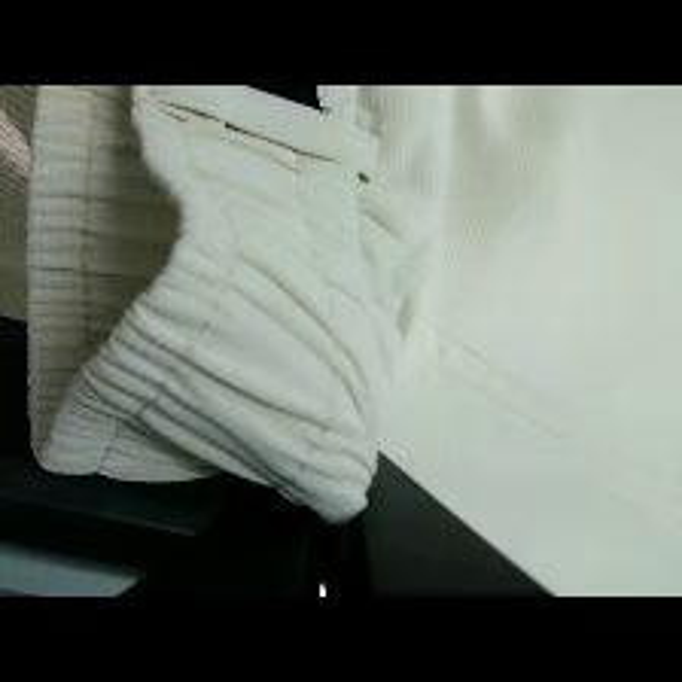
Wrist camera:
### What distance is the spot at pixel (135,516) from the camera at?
The spot at pixel (135,516) sits about 8.8 inches away.

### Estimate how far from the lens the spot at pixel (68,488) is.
Depth: 8.7 inches.

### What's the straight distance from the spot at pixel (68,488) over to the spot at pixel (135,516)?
The distance is about 0.9 inches.

